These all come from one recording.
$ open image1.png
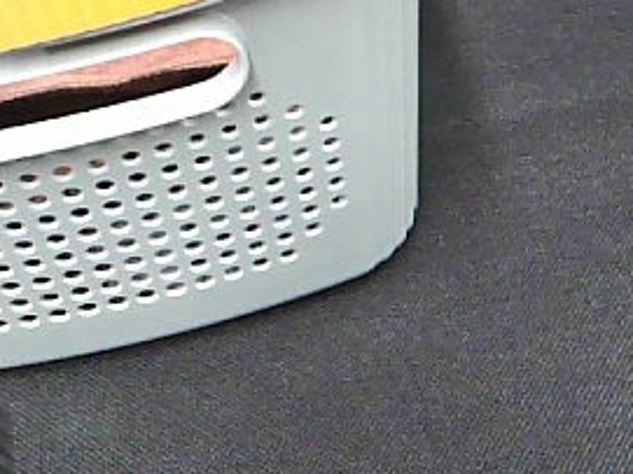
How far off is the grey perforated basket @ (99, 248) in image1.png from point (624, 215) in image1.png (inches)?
7.9 inches

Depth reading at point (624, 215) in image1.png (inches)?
17.5 inches

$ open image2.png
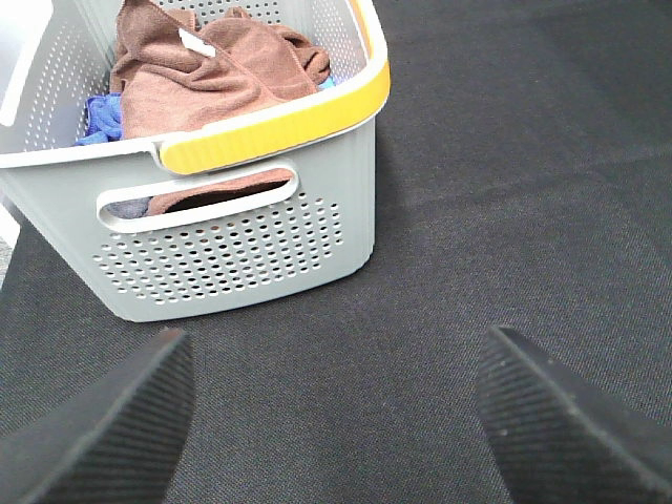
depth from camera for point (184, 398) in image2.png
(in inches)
4.4 inches

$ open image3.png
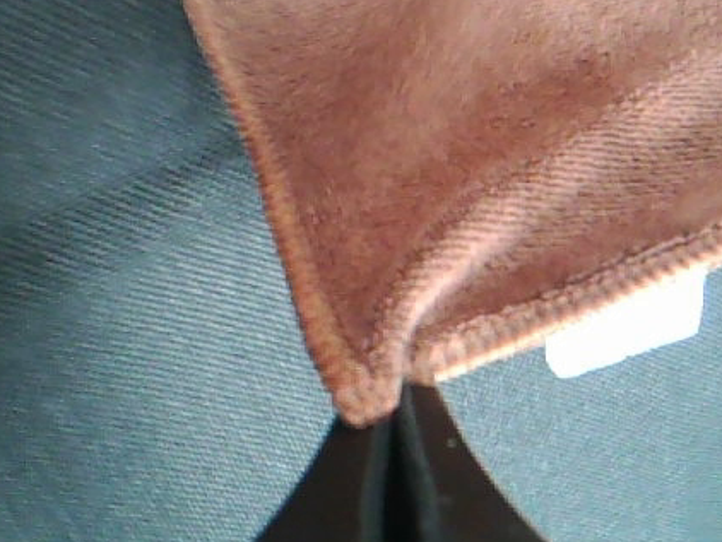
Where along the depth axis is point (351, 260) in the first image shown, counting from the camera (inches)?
16.7 inches

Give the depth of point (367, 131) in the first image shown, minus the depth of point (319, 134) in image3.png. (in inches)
8.5 inches

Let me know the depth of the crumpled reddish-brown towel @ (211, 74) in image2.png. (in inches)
19.1 inches

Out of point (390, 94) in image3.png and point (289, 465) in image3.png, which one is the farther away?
point (289, 465) in image3.png

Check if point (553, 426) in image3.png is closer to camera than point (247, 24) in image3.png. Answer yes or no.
no

